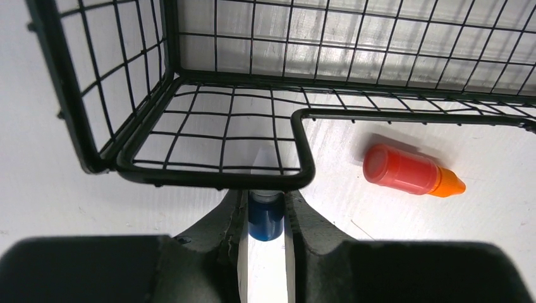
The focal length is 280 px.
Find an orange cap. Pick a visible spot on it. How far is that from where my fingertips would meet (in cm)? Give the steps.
Where the fingertips would meet: pixel (269, 188), depth: about 14.9 cm
Orange cap: pixel (449, 186), depth: about 14.4 cm
Ahead = object depth - fingertip depth = 14.4 - 14.9 = -0.5 cm
Right of the fingertips: about 9.6 cm
Down from the fingertips: about -0.1 cm
Distance = sqrt(ahead^2 + right^2 + down^2) = sqrt((-0.5)^2 + 9.6^2 + (-0.1)^2) = 9.6 cm
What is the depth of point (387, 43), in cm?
11.7
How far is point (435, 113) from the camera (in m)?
0.099
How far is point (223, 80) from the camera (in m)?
0.117
